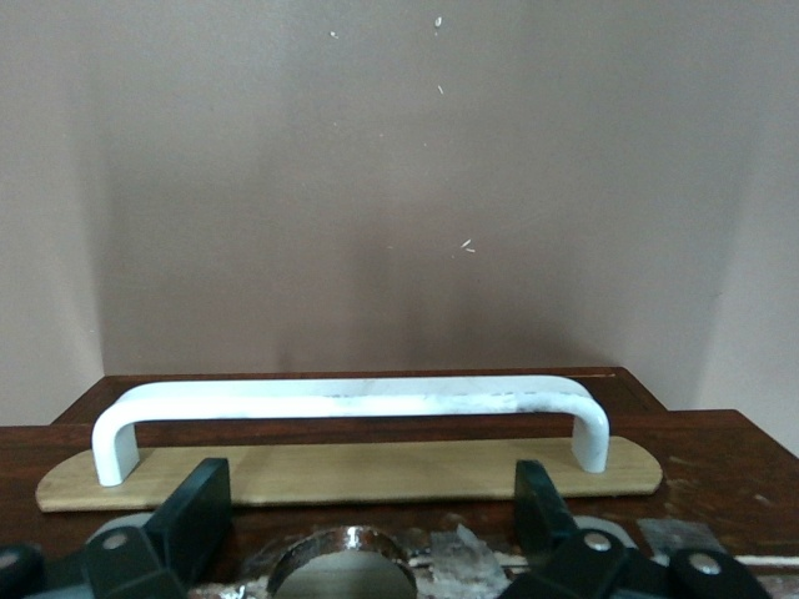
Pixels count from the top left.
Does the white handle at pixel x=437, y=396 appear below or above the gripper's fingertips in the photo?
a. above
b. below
a. above
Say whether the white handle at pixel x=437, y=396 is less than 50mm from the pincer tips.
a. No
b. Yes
b. Yes
